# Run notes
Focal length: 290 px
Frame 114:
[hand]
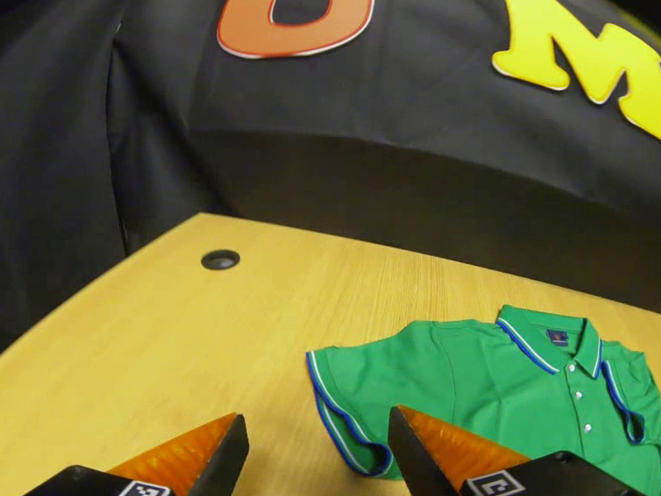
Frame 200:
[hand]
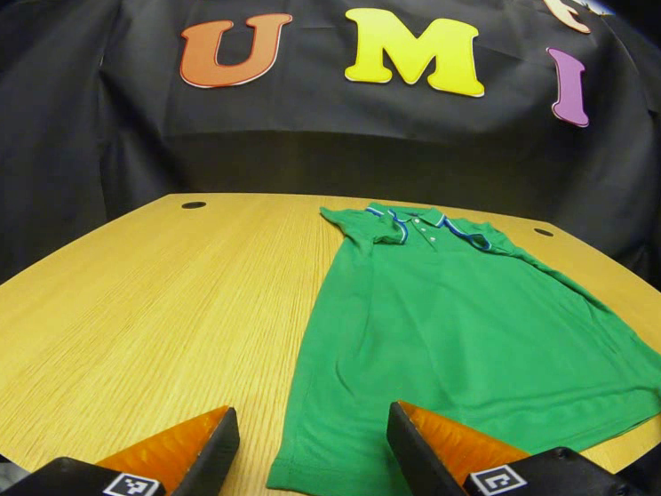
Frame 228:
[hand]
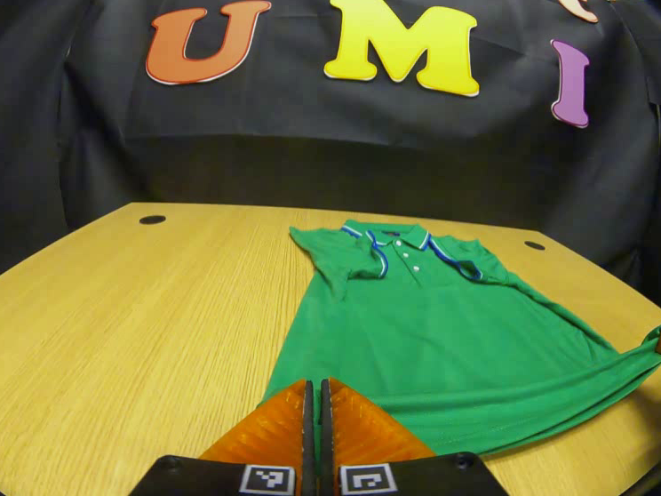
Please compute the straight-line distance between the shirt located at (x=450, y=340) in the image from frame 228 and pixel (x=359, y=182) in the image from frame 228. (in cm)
48.7
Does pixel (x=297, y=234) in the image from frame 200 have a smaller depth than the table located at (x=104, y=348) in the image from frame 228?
No
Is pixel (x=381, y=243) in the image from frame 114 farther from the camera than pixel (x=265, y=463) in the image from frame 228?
Yes
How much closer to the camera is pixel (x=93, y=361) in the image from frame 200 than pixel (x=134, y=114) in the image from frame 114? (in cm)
26.5
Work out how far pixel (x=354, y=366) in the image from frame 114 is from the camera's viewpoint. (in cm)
22.6
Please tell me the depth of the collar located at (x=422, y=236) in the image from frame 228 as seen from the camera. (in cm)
48.3
